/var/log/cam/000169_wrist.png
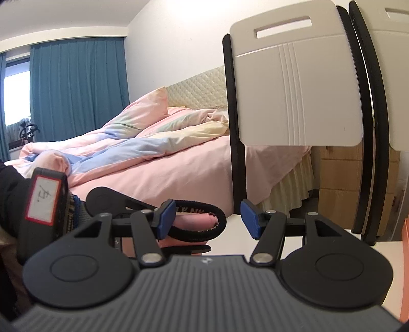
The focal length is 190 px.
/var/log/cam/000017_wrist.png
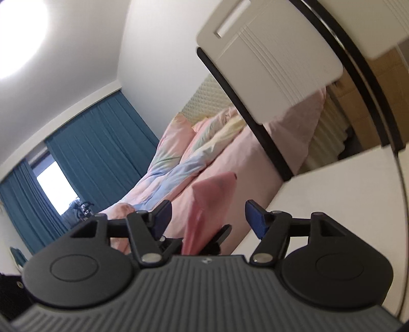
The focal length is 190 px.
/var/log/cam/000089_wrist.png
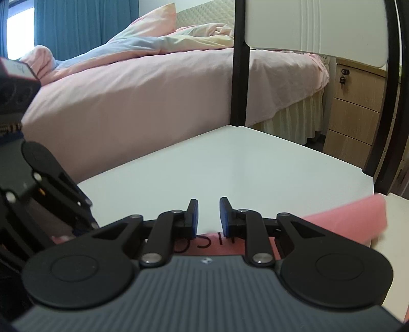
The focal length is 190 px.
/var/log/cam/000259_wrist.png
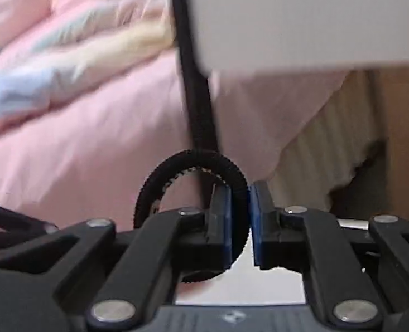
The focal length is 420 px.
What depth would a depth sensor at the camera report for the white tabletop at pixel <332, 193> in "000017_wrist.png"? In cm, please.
32.3 centimeters
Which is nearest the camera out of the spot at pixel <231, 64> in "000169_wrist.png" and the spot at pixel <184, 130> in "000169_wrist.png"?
the spot at pixel <231, 64> in "000169_wrist.png"
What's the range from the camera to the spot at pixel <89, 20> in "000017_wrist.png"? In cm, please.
146.6 centimeters
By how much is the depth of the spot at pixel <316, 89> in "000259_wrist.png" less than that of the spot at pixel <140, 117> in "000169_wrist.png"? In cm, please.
14.2 centimeters
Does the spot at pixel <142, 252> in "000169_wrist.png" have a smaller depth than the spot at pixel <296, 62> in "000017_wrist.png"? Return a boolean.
true
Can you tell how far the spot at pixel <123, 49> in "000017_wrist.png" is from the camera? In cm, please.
233.0 centimeters
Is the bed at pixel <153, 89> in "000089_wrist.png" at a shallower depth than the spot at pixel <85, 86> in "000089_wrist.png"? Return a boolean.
false
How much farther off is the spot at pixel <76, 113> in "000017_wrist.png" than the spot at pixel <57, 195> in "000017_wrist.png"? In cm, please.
35.4 centimeters
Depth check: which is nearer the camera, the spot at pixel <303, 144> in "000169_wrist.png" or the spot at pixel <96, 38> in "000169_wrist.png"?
the spot at pixel <303, 144> in "000169_wrist.png"
